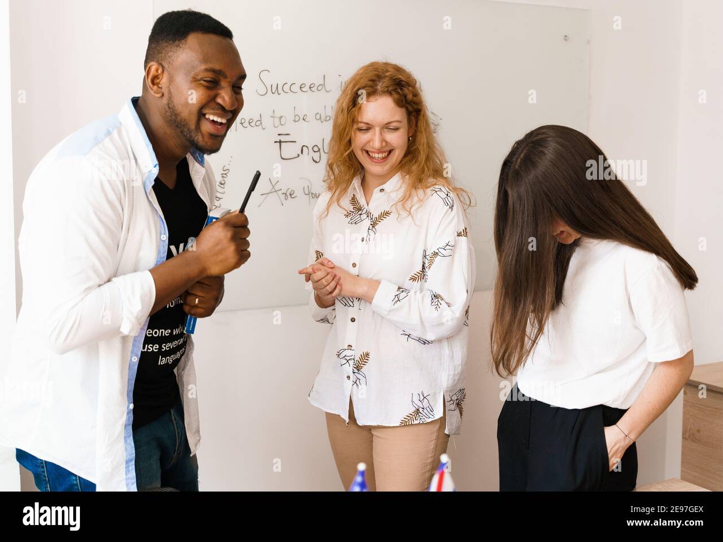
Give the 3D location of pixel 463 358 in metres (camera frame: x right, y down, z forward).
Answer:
(0.30, 0.26, 1.86)

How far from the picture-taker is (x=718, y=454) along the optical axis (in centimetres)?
244

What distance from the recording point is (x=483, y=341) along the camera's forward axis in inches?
108

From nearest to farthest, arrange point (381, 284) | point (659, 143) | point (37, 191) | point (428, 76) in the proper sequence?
point (37, 191), point (381, 284), point (428, 76), point (659, 143)

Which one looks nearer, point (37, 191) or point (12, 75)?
point (37, 191)

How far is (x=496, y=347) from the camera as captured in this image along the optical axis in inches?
60.3

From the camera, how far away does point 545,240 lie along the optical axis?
138 centimetres

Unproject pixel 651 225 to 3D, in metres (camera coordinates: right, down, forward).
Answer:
(0.62, -0.10, 1.36)

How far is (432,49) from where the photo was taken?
257 cm

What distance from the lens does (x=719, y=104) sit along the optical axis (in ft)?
9.60

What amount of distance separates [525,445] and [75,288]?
102 cm

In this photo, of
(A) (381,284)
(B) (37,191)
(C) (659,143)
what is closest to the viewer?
(B) (37,191)

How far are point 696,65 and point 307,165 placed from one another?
78.0 inches

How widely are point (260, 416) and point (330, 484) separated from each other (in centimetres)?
42

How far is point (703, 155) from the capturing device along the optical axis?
301 centimetres

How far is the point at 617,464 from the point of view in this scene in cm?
140

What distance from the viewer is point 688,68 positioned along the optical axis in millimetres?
3030

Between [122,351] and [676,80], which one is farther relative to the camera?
[676,80]

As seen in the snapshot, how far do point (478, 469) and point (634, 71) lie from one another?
6.48 feet

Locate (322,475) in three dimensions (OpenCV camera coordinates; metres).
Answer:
(-0.16, 0.81, 2.52)

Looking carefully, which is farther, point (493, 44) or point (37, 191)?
point (493, 44)

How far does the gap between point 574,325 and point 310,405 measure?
1.31 meters

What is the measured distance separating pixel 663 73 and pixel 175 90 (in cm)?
255
